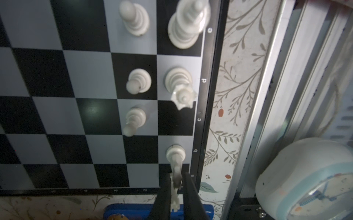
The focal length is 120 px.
Depth aside, aligning with the white knight near (175, 155) needs a move of 0.0 cm to the right and 0.7 cm up.
The forward distance from the fingertips along the gripper's axis to the white knight near (175, 155) is 1.8 cm.
